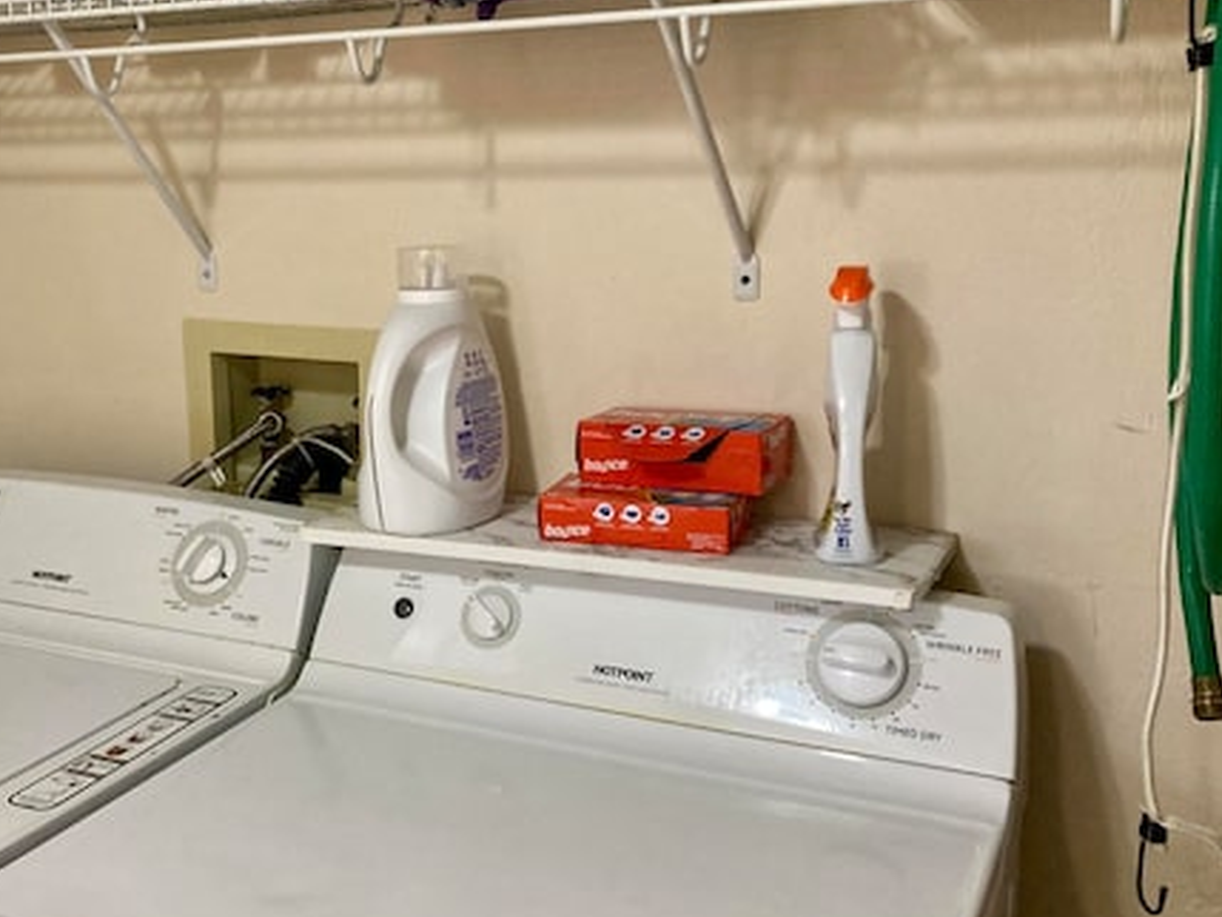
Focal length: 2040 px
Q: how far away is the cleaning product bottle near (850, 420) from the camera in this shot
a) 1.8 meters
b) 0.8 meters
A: a
